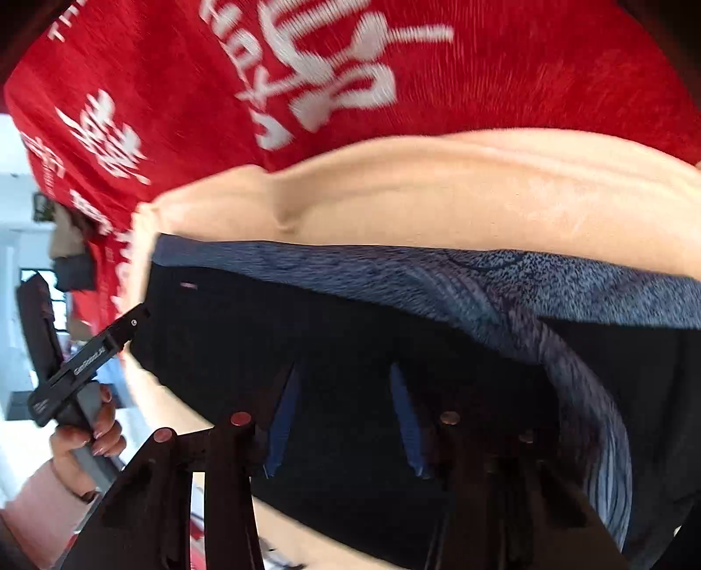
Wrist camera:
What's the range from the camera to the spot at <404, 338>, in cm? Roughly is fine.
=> 13 cm
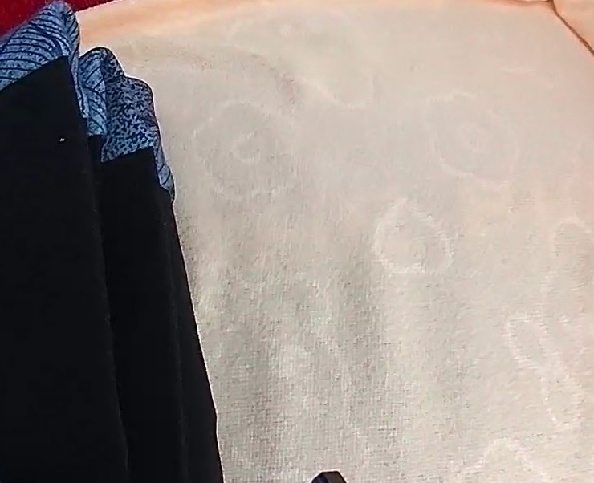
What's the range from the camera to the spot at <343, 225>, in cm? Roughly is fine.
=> 20 cm
